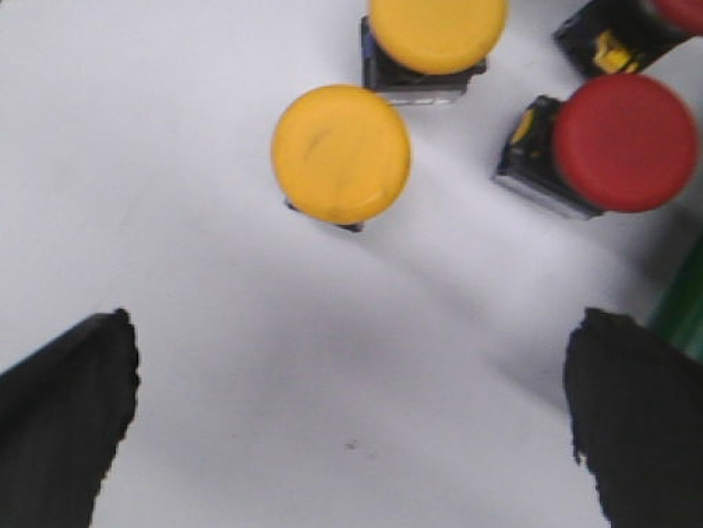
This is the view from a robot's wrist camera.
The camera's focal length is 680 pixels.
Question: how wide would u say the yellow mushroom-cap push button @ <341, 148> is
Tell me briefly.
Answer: To grasp the yellow mushroom-cap push button @ <341, 148>, the gripper must open about 3.8 centimetres.

